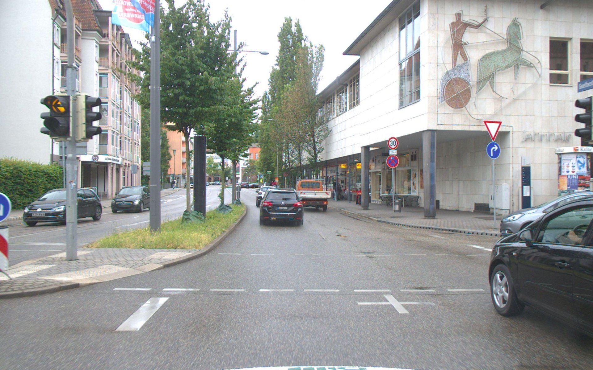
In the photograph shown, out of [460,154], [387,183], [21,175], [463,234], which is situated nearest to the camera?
[463,234]

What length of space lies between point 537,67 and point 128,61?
707 inches

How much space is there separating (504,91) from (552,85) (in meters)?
2.56

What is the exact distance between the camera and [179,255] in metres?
10.8

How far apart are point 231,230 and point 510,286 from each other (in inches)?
470

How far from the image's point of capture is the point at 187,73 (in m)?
15.4

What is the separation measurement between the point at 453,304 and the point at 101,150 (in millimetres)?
51849

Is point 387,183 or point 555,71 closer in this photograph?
point 555,71

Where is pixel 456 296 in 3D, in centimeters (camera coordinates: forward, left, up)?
(707, -219, -154)

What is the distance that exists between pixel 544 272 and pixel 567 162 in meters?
18.1

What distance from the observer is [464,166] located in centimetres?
2706

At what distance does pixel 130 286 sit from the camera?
7597 mm

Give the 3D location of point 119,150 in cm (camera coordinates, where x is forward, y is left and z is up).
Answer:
(5456, 1993, 329)

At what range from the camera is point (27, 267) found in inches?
364

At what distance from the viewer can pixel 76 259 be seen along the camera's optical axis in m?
9.59

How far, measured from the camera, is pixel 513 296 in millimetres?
5745

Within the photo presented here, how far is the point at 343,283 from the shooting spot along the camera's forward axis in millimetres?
8142

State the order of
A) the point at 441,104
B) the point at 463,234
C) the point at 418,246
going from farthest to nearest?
the point at 441,104
the point at 463,234
the point at 418,246

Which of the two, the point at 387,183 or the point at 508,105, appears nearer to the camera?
the point at 508,105

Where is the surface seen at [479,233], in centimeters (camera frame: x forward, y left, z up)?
(1752, -624, -174)

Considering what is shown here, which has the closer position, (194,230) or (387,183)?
(194,230)

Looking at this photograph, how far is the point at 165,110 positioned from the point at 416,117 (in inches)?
479

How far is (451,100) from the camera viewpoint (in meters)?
22.3
